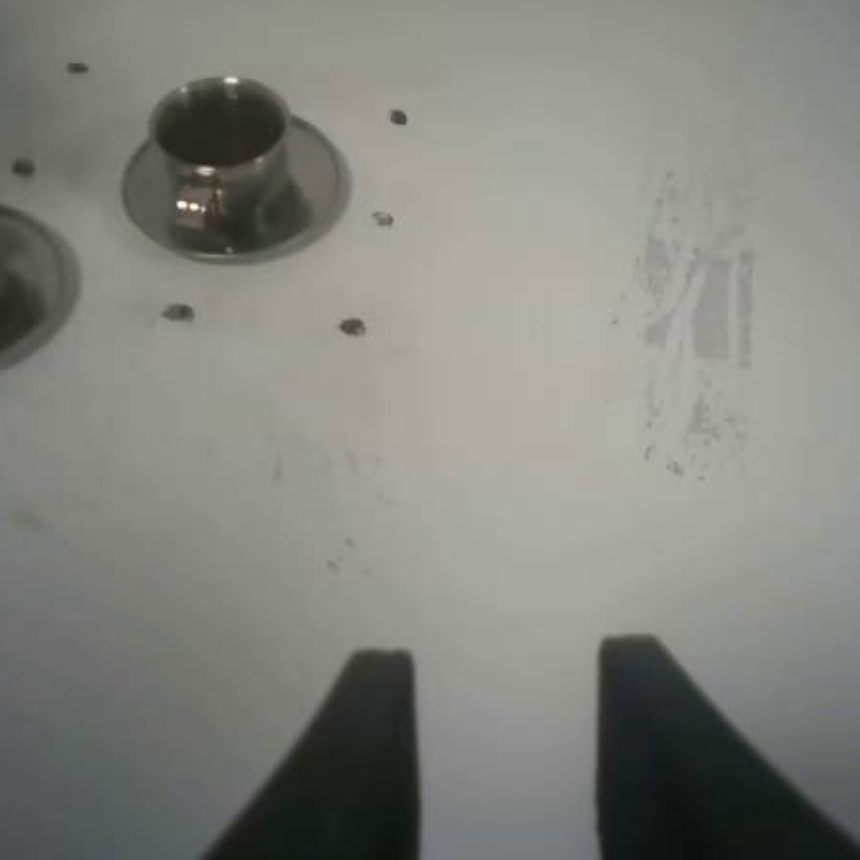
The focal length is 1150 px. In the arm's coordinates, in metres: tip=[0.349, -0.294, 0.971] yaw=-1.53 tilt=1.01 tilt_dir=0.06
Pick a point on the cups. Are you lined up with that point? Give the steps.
Cups: at (225, 154)
Spot straight below the gripper: below the image
Offset right in the image ≈ -0.103 m
Offset up in the image ≈ 0.317 m
Image right, in the arm's axes = (cos(yaw), sin(yaw)) = (cos(-1.53), sin(-1.53)) = (0.041, -0.999)
Image up, in the arm's axes = (-sin(yaw), cos(yaw)) = (0.999, 0.041)
Move = offset right · image right + offset up · image up = -0.103 · (0.041, -0.999) + 0.317 · (0.999, 0.041) = (0.312, 0.116) m
Goal = tip + move = (0.349, -0.294) + (0.312, 0.116) = (0.661, -0.178) m
Length of the move = √(0.312² + 0.116²) = 0.333 m
Lined up (within 0.02 m)? 0.333 ≥ 0.02, so no
